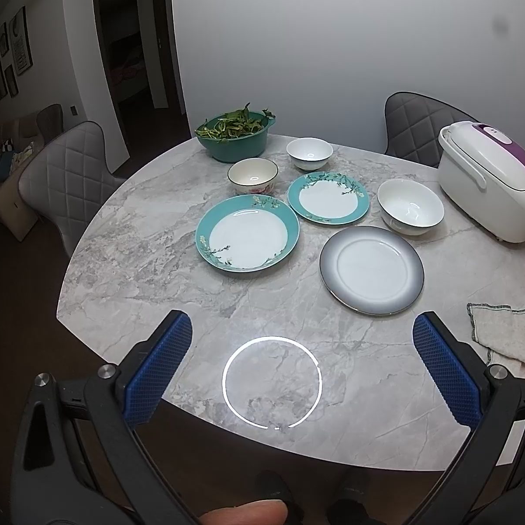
**Question:** Would taping a card over the left half of the image leave the white bowl near column 410, row 208 mostly uncovered?
**Answer:** Yes

**Question:** Suppose the photo fades out column by column, beginning on the left. Is the white bowl near column 410, row 208 gone before the middle of the picture?
**Answer:** No

**Question:** After turning this image 90 degrees to the left, is the white shallow dish near column 371, row 269 in the bottom or top half?
**Answer:** Top

**Question:** If this photo were printed on thin paper and viewed from the back against a light, which side would the white shallow dish near column 371, row 269 be on, left or right?
**Answer:** Left

